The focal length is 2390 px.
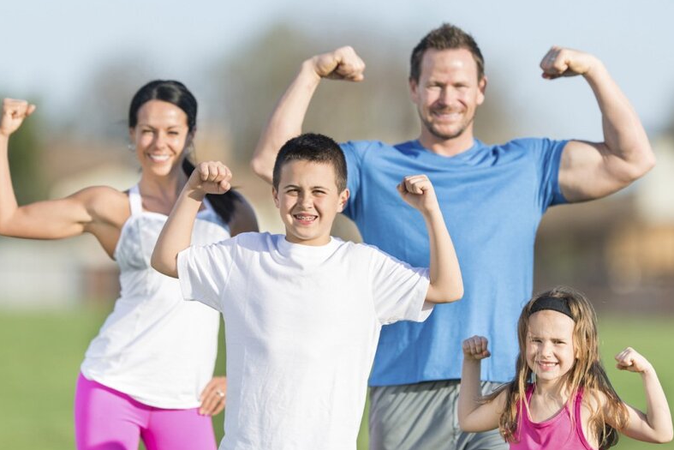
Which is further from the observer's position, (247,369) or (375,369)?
(375,369)

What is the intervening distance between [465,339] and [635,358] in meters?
1.28

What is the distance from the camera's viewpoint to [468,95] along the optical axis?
939 centimetres

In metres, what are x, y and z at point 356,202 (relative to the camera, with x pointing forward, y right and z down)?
(9.59, 0.08, -0.09)

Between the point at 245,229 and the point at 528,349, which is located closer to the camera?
the point at 528,349

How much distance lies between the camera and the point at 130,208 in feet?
32.9

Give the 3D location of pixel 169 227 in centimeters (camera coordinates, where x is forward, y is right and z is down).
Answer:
(806, -57, 1)

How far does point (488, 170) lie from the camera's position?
31.0 feet

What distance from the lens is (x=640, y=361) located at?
7817 mm

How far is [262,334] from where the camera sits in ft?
25.6

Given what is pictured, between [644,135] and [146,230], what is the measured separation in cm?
208

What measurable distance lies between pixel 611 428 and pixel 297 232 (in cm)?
127

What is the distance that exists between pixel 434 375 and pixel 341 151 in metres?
1.34

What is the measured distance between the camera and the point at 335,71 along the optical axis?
936 cm

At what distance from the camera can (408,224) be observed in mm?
9326

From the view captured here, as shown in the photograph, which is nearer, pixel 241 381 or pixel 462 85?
pixel 241 381

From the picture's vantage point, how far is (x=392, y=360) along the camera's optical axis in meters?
9.27

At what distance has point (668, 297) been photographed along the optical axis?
78881mm

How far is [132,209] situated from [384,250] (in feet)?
4.07

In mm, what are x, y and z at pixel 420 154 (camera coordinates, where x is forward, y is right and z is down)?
(9606, 338, -283)

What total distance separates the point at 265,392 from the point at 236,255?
553mm
